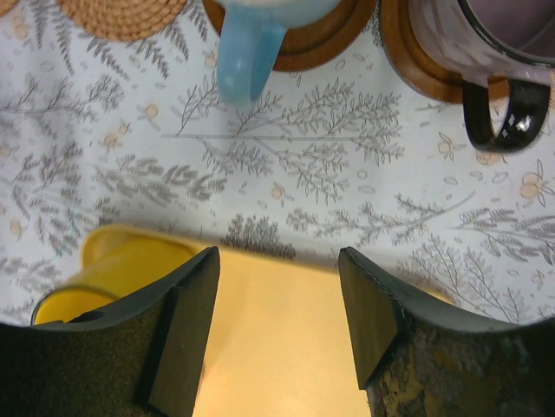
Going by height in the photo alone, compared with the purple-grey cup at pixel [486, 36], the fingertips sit lower.
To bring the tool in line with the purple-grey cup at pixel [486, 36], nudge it right.
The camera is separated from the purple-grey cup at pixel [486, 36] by 4.7 inches.
